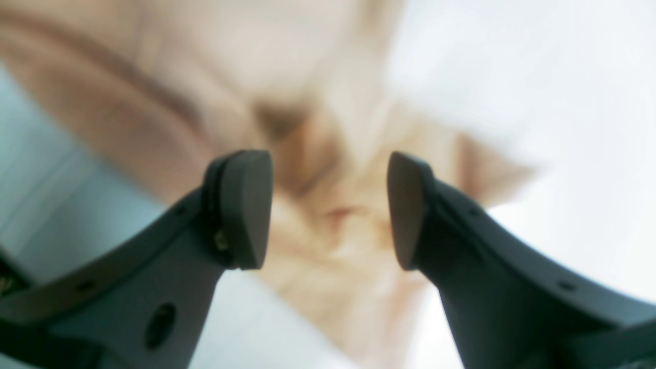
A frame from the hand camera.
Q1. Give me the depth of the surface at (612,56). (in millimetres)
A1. The camera is 205 mm from the surface at (612,56).

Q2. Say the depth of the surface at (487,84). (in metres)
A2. It's about 0.210 m away.

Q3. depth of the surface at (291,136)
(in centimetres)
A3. 21.2 cm, roughly.

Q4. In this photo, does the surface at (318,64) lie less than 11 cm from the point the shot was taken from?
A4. No.

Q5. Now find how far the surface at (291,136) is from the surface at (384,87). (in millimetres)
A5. 79 mm or so.

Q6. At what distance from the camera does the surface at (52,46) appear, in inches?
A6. The camera is 8.2 in from the surface at (52,46).

